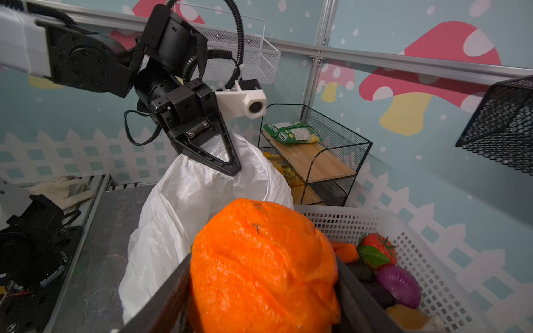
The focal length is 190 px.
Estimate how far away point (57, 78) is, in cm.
21.3
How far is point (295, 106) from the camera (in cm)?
78.7
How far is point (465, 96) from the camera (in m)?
0.380
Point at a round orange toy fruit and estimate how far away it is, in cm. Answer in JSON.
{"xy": [259, 268], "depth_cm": 6.5}
